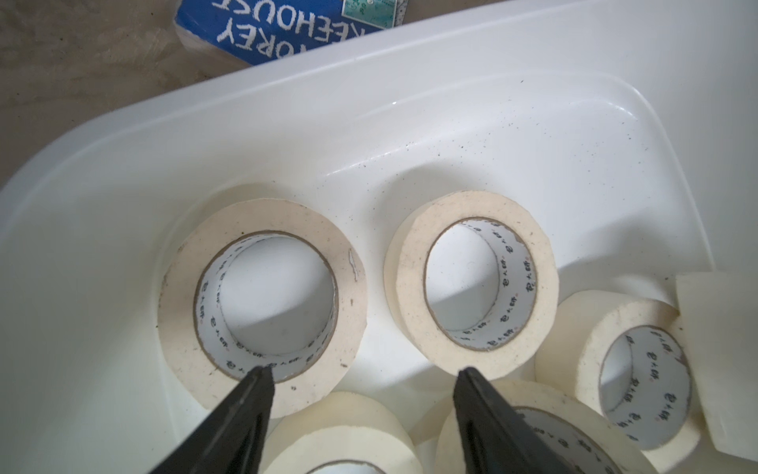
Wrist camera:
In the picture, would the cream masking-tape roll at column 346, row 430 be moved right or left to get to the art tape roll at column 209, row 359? left
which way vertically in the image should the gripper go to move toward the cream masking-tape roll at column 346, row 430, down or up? down
